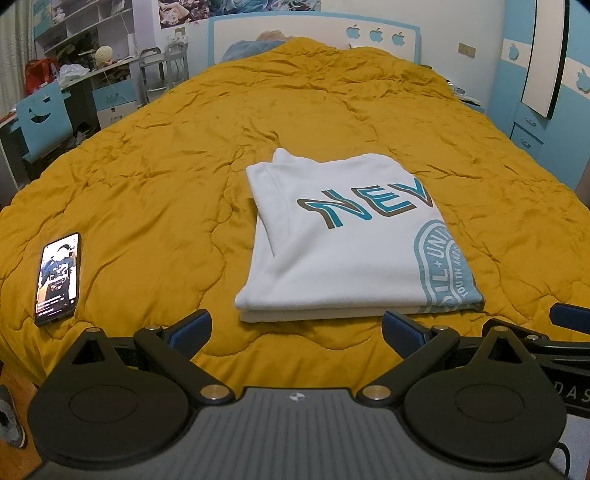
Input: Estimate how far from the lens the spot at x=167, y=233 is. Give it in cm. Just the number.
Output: 31.4
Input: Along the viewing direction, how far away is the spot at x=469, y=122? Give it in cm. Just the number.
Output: 81.4
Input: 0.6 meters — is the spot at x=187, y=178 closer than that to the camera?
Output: yes
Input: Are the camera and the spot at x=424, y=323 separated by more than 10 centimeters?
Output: yes
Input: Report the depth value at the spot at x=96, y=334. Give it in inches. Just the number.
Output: 2.9
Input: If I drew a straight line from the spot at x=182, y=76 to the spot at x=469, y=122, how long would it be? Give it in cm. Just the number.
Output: 188.5
